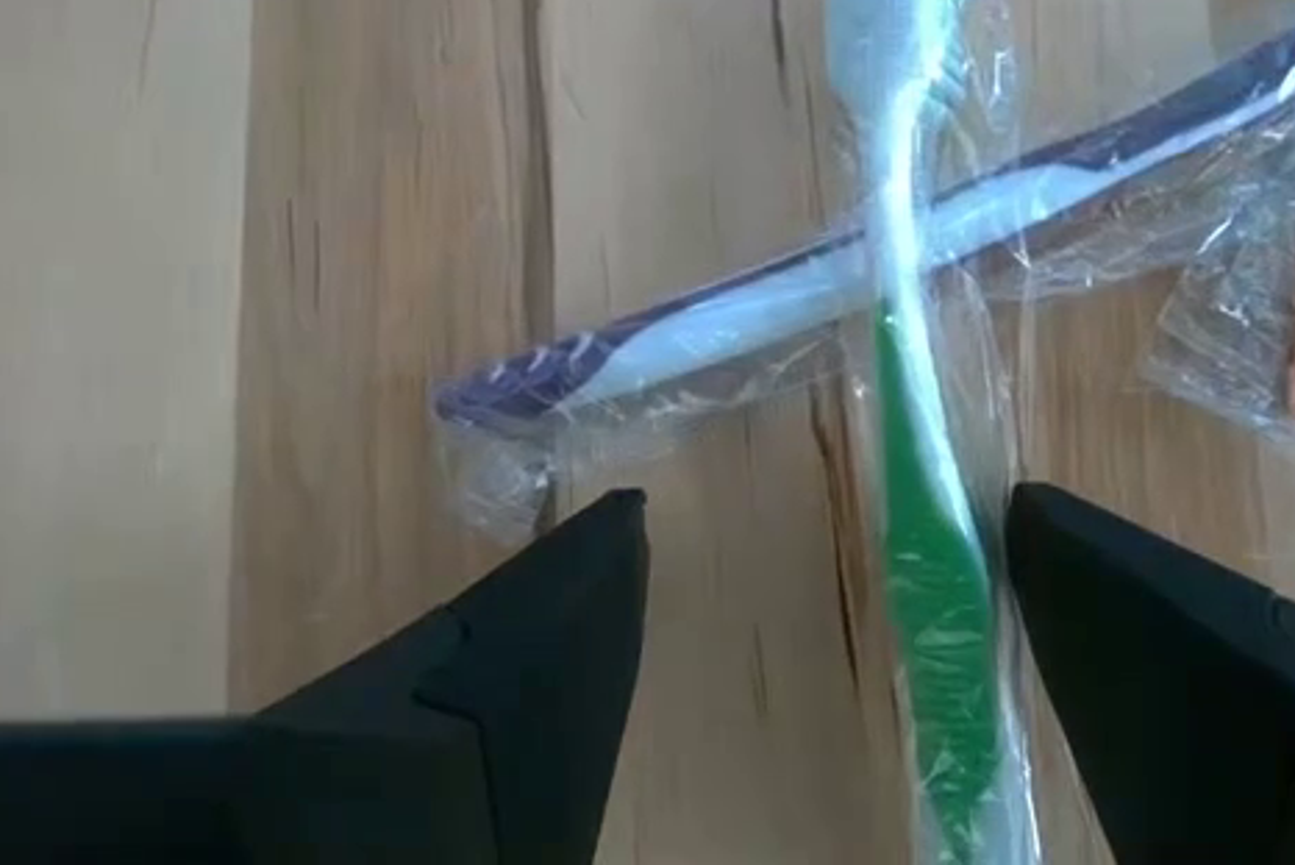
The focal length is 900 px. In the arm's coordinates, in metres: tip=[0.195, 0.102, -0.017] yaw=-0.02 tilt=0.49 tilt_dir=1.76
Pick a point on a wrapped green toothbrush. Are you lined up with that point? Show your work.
Wrapped green toothbrush: pixel (915, 421)
Spot straight below the gripper: (848, 516)
Gap right in the image: about 0.007 m
Gap up in the image: about 0.011 m
Image right, in the arm's axes = (cos(yaw), sin(yaw)) = (cos(-0.02), sin(-0.02)) = (1.000, -0.020)
Image up, in the arm's axes = (-sin(yaw), cos(yaw)) = (0.020, 1.000)
Move = gap right * image right + gap up * image up = 0.007 * (1.000, -0.020) + 0.011 * (0.020, 1.000) = (0.007, 0.011) m
Goal = tip + move = (0.195, 0.102) + (0.007, 0.011) = (0.202, 0.113) m
Length of the move = sqrt(0.007^2 + 0.011^2) = 0.013 m
Lined up (within 0.02 m)? 0.013 < 0.02, so yes
